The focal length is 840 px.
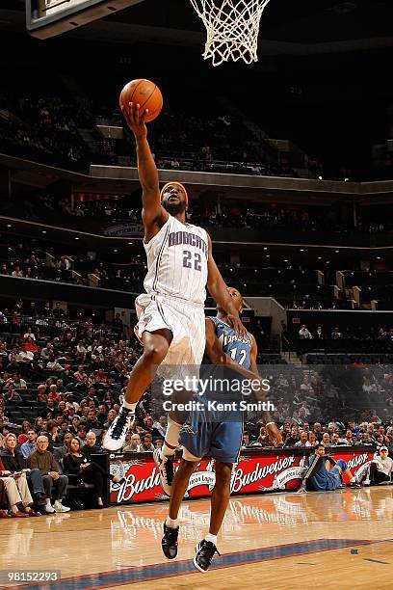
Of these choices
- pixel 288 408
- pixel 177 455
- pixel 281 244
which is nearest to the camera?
pixel 177 455

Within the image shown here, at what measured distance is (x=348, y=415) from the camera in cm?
2297

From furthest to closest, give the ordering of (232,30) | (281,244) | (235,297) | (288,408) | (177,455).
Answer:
(281,244), (288,408), (177,455), (232,30), (235,297)

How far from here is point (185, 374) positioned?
6293 mm

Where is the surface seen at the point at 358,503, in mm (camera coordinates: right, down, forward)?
(2858, 3673, 14836)

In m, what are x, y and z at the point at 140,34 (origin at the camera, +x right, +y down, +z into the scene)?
(-2.61, -12.06, 39.00)

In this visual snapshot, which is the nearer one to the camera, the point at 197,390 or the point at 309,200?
the point at 197,390

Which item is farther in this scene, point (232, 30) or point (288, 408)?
point (288, 408)

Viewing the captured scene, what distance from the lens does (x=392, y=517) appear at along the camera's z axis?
40.5 ft

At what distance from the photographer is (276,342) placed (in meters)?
31.9

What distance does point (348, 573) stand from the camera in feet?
22.4

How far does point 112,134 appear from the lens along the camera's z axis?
3653cm

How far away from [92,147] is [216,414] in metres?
30.2

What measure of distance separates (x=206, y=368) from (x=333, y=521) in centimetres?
692

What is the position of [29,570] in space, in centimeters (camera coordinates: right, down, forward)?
(-141, 232, 711)

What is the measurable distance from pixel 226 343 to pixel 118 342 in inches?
780

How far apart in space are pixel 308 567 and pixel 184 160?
30.0 m

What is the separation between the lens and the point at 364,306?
1388 inches

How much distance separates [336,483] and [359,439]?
94.7 inches

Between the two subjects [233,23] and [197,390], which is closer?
[197,390]

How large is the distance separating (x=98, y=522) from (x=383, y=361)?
19029 millimetres

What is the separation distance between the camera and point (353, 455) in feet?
63.2

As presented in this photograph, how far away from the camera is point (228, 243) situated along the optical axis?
1427 inches
